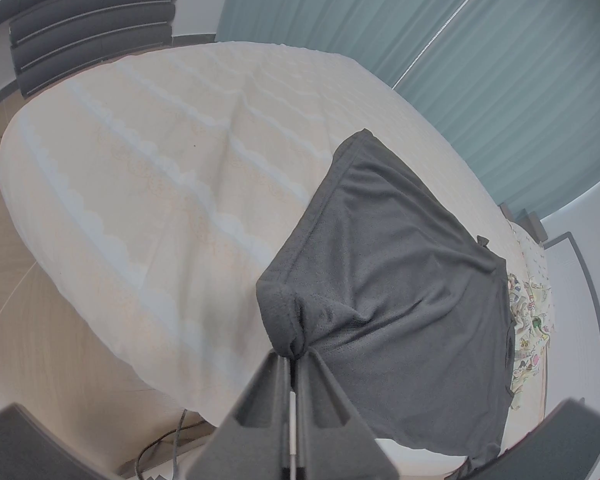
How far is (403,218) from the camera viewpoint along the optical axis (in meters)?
0.253

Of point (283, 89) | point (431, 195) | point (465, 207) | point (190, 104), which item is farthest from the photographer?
point (465, 207)

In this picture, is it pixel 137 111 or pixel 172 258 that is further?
pixel 137 111

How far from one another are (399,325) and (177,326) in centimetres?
17.9

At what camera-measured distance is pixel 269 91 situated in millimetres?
282

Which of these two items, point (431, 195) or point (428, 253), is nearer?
point (428, 253)

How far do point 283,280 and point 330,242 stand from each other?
5.9cm

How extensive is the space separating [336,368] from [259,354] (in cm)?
5.6

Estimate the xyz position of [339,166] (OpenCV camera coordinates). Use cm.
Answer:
(4.8, -8.9, 23.5)

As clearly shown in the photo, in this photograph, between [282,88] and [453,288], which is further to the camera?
[282,88]

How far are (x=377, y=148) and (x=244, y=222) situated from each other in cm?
28.6

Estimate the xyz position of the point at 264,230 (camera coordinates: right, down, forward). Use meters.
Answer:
(-0.028, -0.008, 0.159)

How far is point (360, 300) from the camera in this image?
164 millimetres

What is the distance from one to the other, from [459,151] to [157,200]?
1.848 m

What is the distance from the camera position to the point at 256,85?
0.273 meters

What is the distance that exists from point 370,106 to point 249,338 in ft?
1.979

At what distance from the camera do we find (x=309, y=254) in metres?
0.163

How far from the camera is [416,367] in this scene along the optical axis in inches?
6.30

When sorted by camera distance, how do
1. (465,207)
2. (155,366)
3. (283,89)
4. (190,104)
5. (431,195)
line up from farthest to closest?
1. (465,207)
2. (431,195)
3. (283,89)
4. (190,104)
5. (155,366)

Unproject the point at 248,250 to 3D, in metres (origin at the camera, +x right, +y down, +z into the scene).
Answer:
(-0.038, 0.007, 0.145)

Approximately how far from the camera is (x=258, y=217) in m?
0.162

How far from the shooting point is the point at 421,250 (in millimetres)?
236

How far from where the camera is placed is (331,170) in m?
0.226
